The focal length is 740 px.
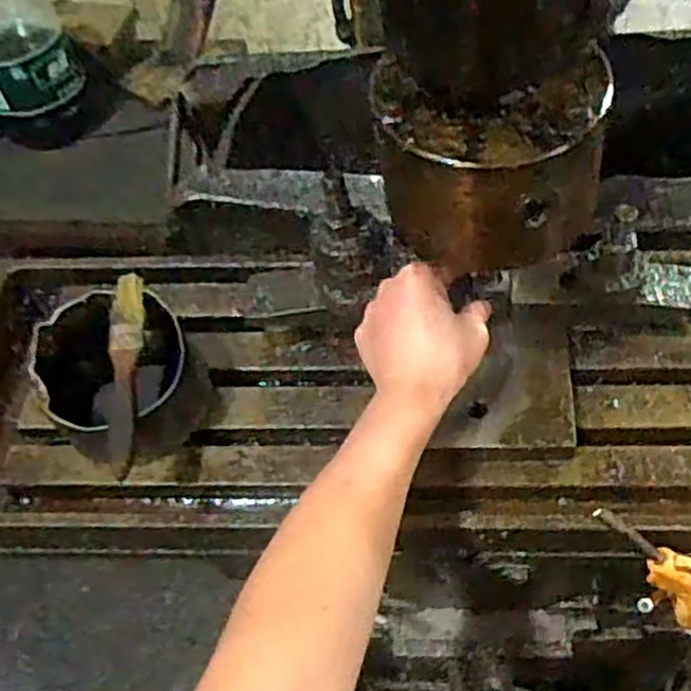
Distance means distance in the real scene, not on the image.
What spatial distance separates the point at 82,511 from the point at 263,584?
0.843ft

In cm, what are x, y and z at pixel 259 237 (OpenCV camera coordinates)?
(-7.1, -8.7, 71.0)

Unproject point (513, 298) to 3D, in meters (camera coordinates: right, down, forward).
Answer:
(0.120, -0.029, 0.519)

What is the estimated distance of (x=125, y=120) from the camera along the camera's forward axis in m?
1.50

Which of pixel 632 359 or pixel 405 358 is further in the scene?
pixel 632 359

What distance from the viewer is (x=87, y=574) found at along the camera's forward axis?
1426 mm

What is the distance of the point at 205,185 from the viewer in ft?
2.17

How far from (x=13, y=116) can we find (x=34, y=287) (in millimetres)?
891

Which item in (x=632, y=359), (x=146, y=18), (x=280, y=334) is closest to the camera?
(x=632, y=359)

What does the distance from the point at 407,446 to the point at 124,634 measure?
1198mm

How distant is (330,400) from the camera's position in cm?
53.2

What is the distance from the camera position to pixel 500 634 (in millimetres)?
569

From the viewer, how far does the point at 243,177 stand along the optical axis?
0.67 m

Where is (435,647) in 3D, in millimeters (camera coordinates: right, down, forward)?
(75, 253, 578)

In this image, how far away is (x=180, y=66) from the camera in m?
1.62

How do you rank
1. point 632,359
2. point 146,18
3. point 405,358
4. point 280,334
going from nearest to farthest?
point 405,358 → point 632,359 → point 280,334 → point 146,18

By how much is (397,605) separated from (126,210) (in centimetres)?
109.2

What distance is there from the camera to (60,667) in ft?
4.41

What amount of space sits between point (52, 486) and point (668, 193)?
1.655 feet

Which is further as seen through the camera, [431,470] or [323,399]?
[323,399]

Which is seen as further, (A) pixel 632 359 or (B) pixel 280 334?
(B) pixel 280 334

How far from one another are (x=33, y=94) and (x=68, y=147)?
0.297 ft

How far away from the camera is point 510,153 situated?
37.4 centimetres
